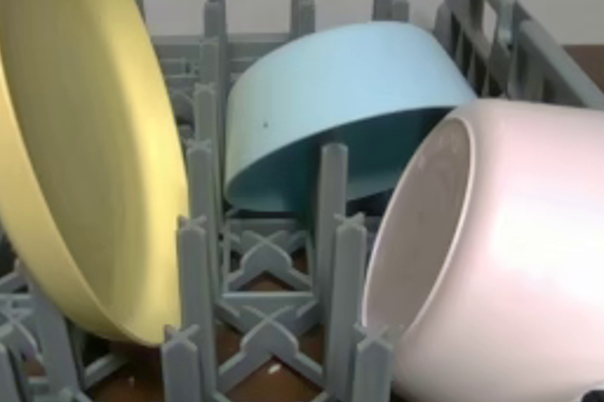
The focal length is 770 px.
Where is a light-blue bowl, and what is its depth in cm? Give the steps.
Position in the image: (360, 83)
Edges: (230, 142), (467, 82)
Apparent span = √((467 − 230)² + (142 − 82)²) = 244 px
True span ≈ 10.2 cm
Depth = focal length × true span / apparent span = 770 × 10.2 / 244 = 32.2 cm
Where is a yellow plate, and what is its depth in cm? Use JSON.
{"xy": [69, 118], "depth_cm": 31.9}
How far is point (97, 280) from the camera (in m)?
0.29
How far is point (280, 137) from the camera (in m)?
0.30
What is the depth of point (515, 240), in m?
0.21
